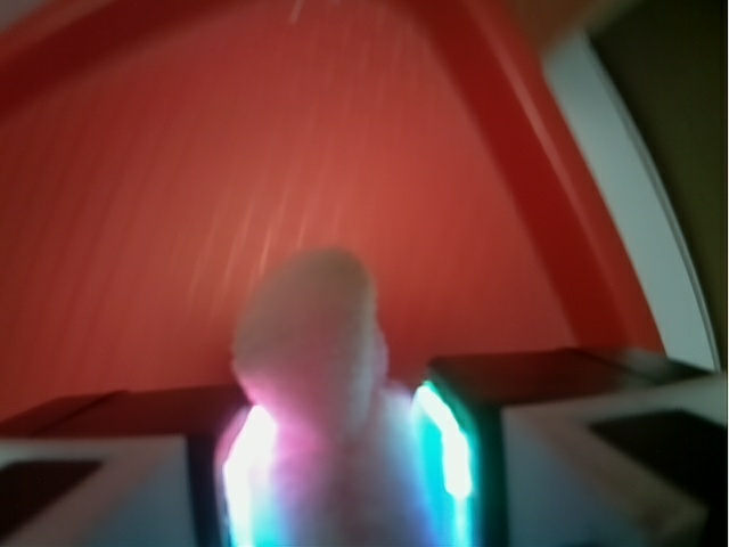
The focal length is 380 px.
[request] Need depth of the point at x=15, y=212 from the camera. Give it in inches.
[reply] About 3.8 inches
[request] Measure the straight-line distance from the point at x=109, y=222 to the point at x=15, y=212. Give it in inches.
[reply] About 1.1 inches
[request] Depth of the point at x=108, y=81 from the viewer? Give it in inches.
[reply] About 3.9 inches
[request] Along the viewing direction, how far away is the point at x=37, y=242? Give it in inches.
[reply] About 3.9 inches
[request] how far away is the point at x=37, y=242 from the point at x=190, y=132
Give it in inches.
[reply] About 2.1 inches
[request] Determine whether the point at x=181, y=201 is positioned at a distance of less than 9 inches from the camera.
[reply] Yes
